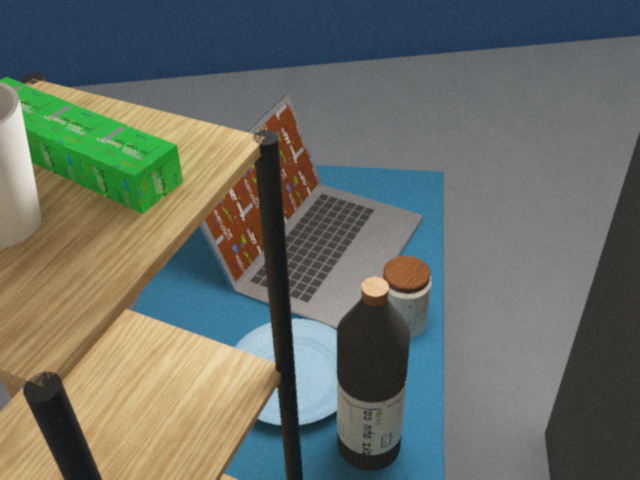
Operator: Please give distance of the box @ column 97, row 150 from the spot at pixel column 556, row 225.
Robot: roughly 94.9 in
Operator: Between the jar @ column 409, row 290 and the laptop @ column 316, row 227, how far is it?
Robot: roughly 12.2 in
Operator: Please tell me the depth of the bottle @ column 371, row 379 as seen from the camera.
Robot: roughly 34.5 in
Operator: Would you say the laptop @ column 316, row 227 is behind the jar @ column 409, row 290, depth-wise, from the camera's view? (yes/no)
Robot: yes
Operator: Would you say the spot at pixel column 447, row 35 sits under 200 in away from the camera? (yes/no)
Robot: yes
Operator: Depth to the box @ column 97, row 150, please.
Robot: roughly 20.3 in
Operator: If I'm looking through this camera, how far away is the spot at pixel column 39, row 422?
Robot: roughly 16.4 in
